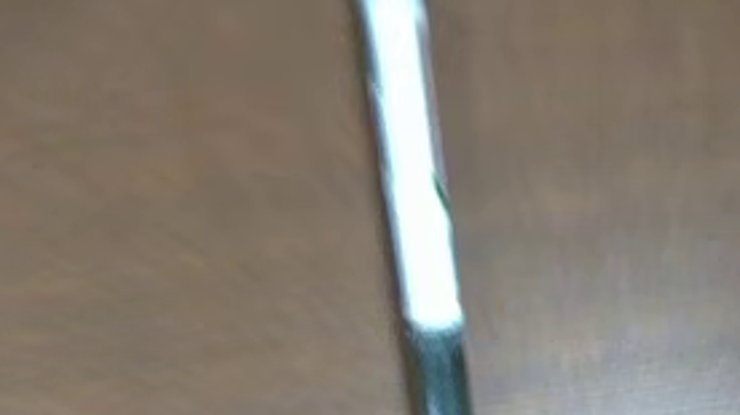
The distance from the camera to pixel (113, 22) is 0.239 m.
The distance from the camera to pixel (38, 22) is 0.238 m.
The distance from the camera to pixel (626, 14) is 0.244 m.
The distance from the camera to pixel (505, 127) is 0.244 m.
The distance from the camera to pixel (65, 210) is 0.241 m.
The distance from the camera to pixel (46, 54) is 0.239 m.
